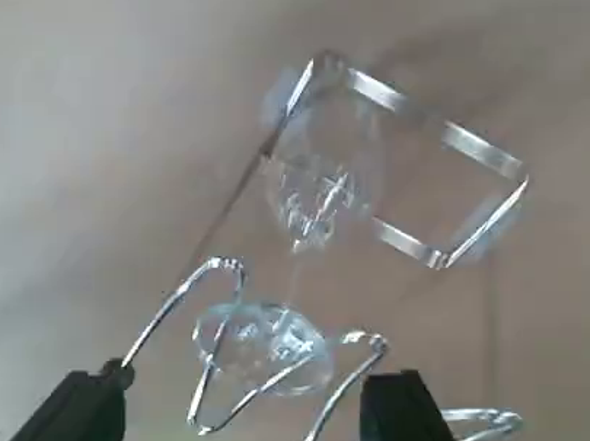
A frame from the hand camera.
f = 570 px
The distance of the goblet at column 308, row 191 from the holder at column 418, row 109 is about 12.7 cm.
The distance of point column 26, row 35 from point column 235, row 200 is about 23.4 cm.
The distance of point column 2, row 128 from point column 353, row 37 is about 36.8 cm.
